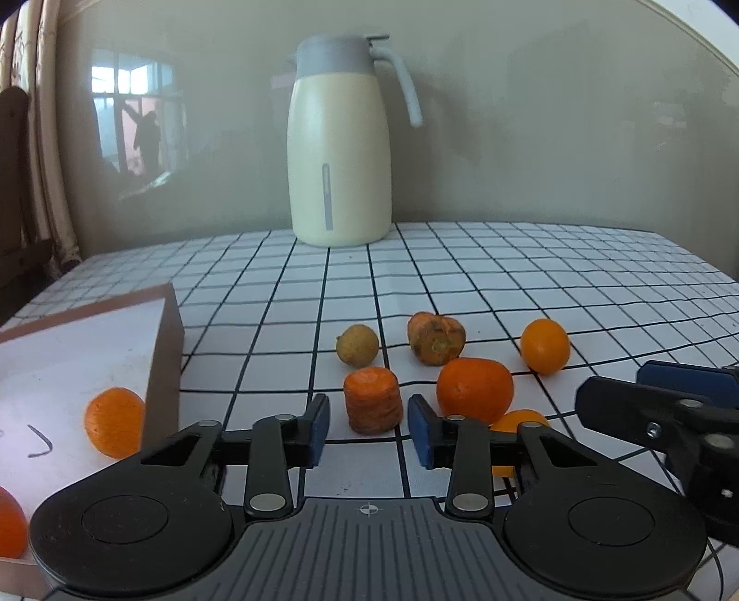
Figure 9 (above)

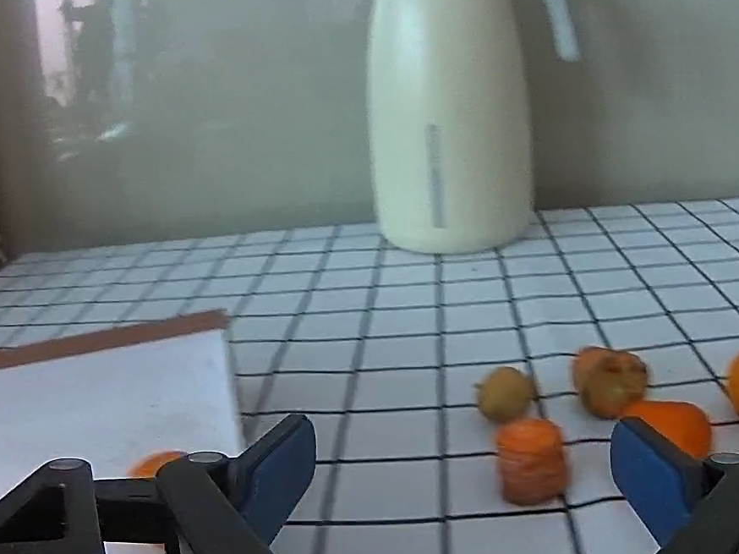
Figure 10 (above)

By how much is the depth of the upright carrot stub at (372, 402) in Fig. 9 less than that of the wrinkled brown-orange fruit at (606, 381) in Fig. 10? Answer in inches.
4.6
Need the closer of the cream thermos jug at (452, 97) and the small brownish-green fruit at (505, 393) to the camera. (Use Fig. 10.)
small brownish-green fruit
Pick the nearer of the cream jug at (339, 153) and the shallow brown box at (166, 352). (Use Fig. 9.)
shallow brown box
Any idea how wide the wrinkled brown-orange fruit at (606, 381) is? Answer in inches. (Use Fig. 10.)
1.4
